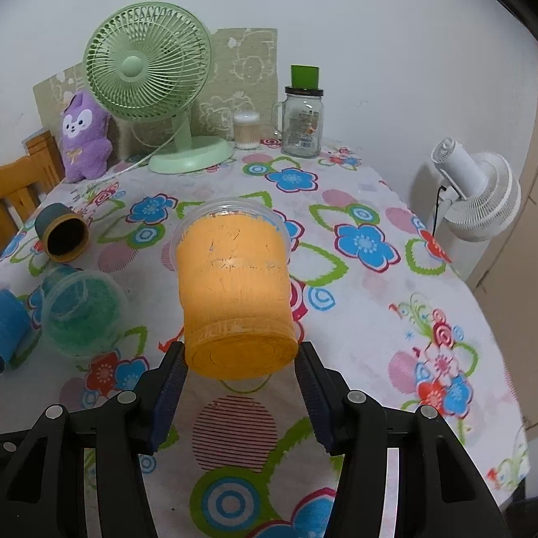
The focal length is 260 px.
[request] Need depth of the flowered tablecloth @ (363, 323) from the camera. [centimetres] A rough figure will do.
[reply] approx. 20 cm
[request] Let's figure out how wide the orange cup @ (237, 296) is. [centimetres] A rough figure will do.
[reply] approx. 5 cm
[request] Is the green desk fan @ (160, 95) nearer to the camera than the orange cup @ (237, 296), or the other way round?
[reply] the orange cup
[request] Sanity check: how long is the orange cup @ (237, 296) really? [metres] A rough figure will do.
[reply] approx. 0.10 m
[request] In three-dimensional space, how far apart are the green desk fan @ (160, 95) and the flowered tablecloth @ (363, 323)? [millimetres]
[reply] approx. 390 mm
